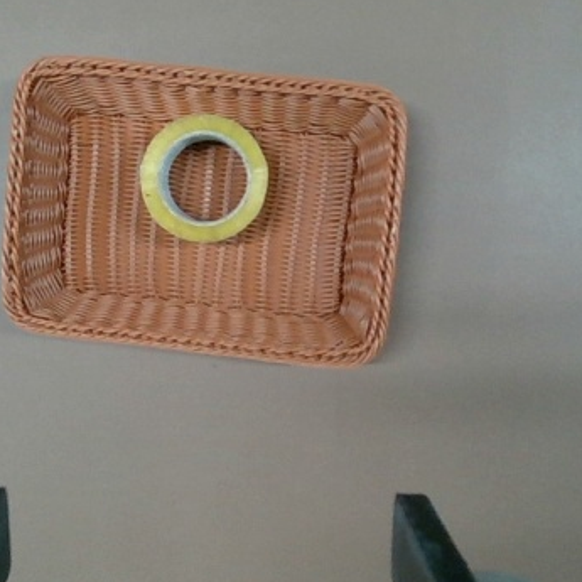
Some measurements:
Question: Which of the tape or the brown basket at <296, 291> would leave less free room in a box after being packed?
Answer: the brown basket

Question: Which would need a bigger patch of clear table to be put down, the tape or the brown basket at <296, 291>?
Answer: the brown basket

Question: Between saying the tape is on the photo's right and saying it is on the photo's left, which is accurate, the second or the first?
Answer: the second

